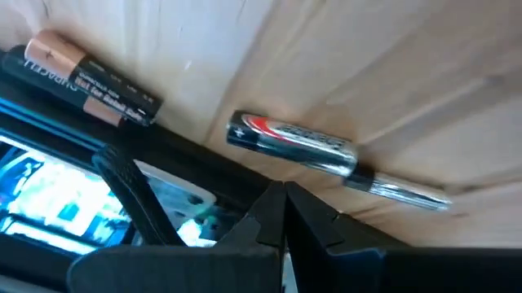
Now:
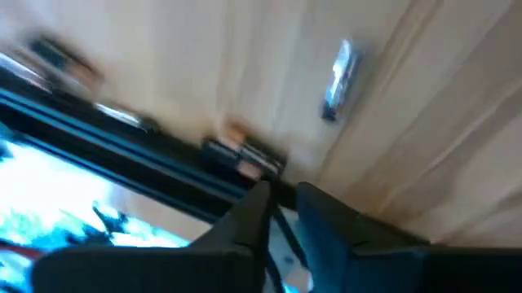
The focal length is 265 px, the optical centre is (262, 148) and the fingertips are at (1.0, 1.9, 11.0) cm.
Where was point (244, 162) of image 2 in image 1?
[88, 99]
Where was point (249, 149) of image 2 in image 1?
[89, 81]
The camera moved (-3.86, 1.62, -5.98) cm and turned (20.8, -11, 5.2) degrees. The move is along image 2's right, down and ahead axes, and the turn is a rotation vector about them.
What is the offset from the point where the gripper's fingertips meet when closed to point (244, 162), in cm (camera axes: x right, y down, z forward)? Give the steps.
Match in image 1: (88, 99)
Lens distortion: small
With the camera's turn undone = (88, 99) rotated by (-20.8, 11, -5.2) degrees = (153, 209)
Disparity in x = 153 − 244 = -91 px
Pixels from centre = 153 − 262 = -109 px
Depth = (focal length × move right − pixels from centre × move ahead) ÷ disparity = (265 × (-3.86) − (-109) × (-5.98)) ÷ (-91) = (-1022.9 − 651.82) ÷ (-91) = -1674.72 ÷ (-91) = 18.4 cm
Right of the camera = (x − centre x) × depth ÷ focal length = (244 − 262) × 18.4 ÷ 265 = -1.2 cm
Down from the camera = (y − centre y) × depth ÷ focal length = (162 − 148) × 18.4 ÷ 265 = 1.0 cm
Offset = (right, down, depth) − fingertips = (-1.2, 1.0, 18.4) − (1.0, 1.9, 11.0) = (-2.2, -0.9, 7.4) cm
Would the fingertips close on that exact spot? no
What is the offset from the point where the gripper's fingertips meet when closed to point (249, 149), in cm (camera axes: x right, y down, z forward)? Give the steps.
Match in image 1: (89, 81)
Lens distortion: small
With the camera's turn undone = (89, 81) rotated by (-20.8, 11, -5.2) degrees = (156, 193)
Disparity in x = 156 − 249 = -93 px
Pixels from centre = 156 − 262 = -106 px
Depth = (focal length × move right − pixels from centre × move ahead) ÷ disparity = (265 × (-3.86) − (-106) × (-5.98)) ÷ (-93) = (-1022.9 − 633.88) ÷ (-93) = -1656.78 ÷ (-93) = 17.8 cm
Right of the camera = (x − centre x) × depth ÷ focal length = (249 − 262) × 17.8 ÷ 265 = -0.9 cm
Down from the camera = (y − centre y) × depth ÷ focal length = (149 − 148) × 17.8 ÷ 265 = 0.1 cm
Offset = (right, down, depth) − fingertips = (-0.9, 0.1, 17.8) − (1.0, 1.9, 11.0) = (-1.9, -1.8, 6.8) cm
Would the fingertips close on that exact spot? no
